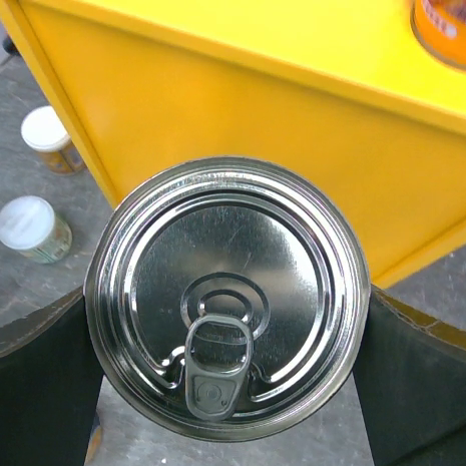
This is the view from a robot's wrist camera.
(1) how wide is the tin near (226, 288), more than 3 cm?
Options: Yes | No
Solution: Yes
(2) Find the distance between the tin near (226, 288) and the camera.
Options: 11.6 cm | 8.3 cm | 5.9 cm | 4.2 cm
Solution: 11.6 cm
(3) So how far is the tin near (226, 288) from the short white-lidded can near (30, 227)?
Options: 183.2 cm | 386.2 cm | 41.2 cm | 86.9 cm
Solution: 41.2 cm
